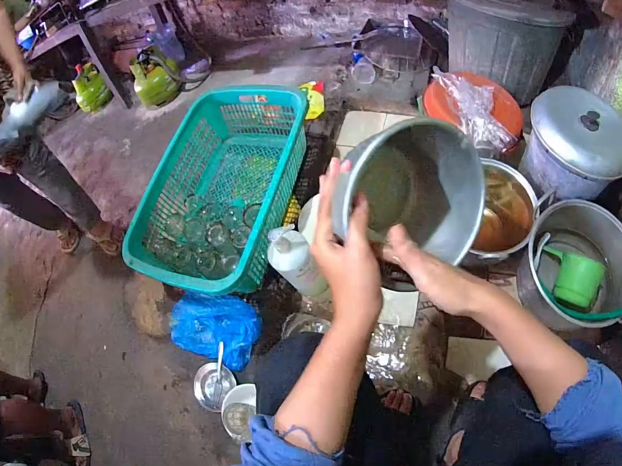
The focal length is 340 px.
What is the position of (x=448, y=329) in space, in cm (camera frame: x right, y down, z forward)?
(37.5, 27.3, 86.2)

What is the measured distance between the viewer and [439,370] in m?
0.81

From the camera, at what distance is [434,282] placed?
0.31 metres

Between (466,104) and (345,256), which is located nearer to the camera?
(345,256)

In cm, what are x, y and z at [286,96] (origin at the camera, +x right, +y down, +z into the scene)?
(-8.3, -39.2, 93.1)

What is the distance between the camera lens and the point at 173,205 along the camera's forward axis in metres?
1.01

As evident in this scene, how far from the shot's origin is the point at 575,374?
0.23 m

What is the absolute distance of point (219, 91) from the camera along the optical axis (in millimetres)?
993

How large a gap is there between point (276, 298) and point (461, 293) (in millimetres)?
675

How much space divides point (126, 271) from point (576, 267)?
139.1 cm

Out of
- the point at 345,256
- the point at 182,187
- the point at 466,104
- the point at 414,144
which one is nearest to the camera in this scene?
the point at 345,256

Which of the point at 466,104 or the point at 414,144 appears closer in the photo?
the point at 414,144

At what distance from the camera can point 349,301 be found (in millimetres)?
320

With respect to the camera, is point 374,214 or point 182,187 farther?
point 182,187

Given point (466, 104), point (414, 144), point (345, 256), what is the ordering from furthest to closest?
point (466, 104)
point (414, 144)
point (345, 256)

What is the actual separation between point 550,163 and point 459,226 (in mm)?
530

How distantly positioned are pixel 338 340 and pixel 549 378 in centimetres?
22.0

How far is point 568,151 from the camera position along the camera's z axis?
0.62 metres

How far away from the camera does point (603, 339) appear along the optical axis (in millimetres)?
682

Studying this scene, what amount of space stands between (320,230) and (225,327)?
2.074 ft

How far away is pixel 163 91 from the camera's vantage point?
138.8cm

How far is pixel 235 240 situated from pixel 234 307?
175 mm

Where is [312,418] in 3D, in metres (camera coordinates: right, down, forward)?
(-0.006, 0.186, 0.307)
